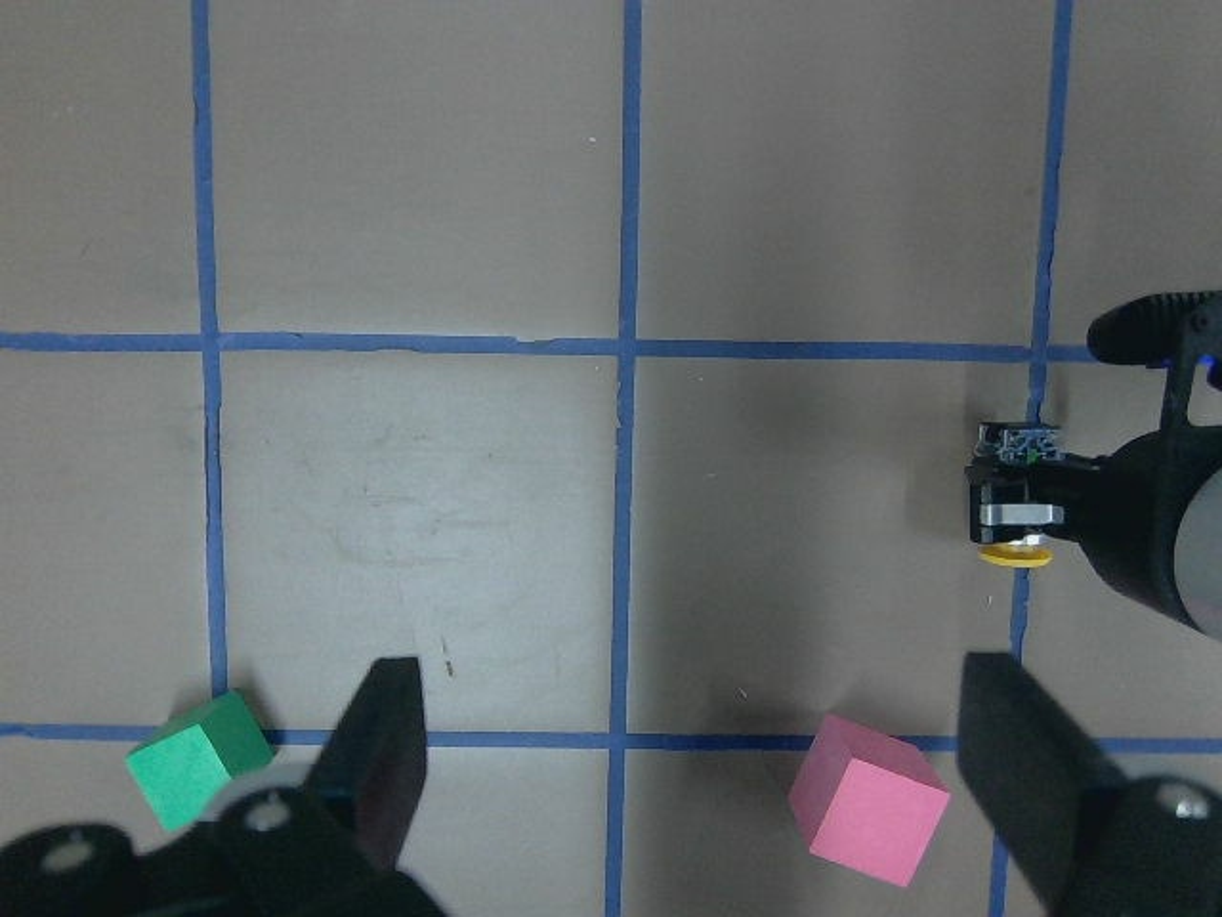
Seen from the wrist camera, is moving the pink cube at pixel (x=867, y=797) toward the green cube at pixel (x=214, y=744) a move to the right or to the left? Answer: Left.
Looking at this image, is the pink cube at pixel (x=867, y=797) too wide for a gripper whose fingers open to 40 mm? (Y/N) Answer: Y.
